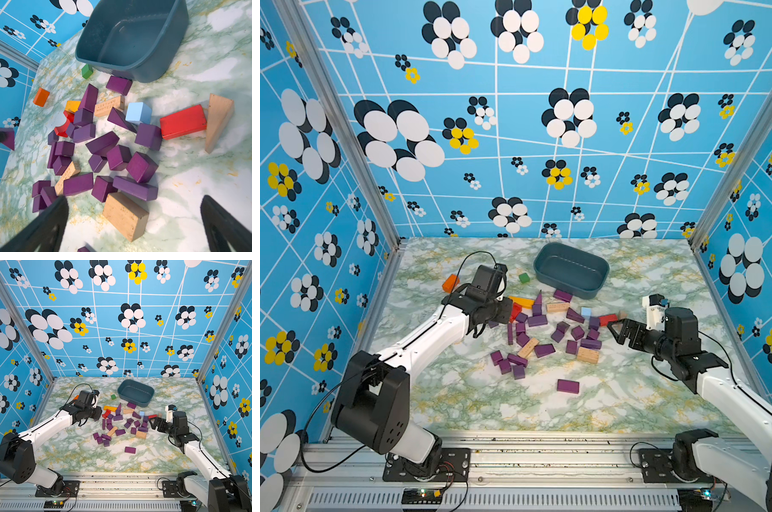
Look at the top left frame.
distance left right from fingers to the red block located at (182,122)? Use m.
Approximately 0.070 metres to the right.
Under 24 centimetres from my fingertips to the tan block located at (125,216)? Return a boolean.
true
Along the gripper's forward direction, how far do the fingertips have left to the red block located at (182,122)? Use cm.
11.2 centimetres along the approach axis.
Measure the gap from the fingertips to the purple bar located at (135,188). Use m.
0.097 metres in a straight line.
